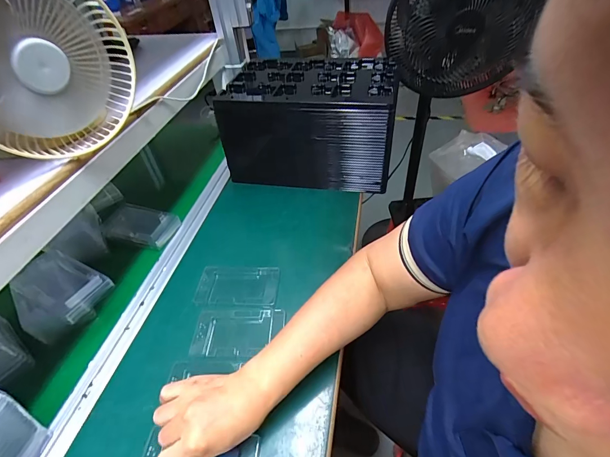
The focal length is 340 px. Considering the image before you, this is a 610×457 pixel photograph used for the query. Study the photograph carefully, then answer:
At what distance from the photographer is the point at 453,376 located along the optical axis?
0.313 meters

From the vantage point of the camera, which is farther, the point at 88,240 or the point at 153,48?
the point at 153,48

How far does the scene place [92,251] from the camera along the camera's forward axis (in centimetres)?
59.7

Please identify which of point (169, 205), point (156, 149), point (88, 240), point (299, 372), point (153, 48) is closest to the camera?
point (299, 372)

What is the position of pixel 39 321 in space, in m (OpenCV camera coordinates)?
(-0.377, 0.132, 0.477)

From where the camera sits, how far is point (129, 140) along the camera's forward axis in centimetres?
50.9

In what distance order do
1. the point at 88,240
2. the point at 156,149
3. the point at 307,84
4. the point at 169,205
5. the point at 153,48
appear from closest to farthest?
1. the point at 88,240
2. the point at 307,84
3. the point at 153,48
4. the point at 156,149
5. the point at 169,205

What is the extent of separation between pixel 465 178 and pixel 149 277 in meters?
0.508

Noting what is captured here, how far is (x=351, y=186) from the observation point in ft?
2.254

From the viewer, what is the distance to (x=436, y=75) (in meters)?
0.841

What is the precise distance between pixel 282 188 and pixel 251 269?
0.721ft

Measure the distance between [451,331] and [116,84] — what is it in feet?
1.682

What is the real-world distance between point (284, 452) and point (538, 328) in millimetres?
384

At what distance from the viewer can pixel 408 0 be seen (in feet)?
2.479

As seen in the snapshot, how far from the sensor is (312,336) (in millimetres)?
398

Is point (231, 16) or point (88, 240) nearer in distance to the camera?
point (88, 240)

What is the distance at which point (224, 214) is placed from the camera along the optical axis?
2.195ft

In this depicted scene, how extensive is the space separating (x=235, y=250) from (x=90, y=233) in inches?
9.87

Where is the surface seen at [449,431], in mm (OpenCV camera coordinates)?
(130, 183, 303)

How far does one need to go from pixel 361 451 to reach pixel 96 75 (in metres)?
1.116

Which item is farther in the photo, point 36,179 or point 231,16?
point 231,16

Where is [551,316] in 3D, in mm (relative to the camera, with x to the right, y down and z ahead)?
(51, 18, 70)

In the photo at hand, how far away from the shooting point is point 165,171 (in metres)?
1.086
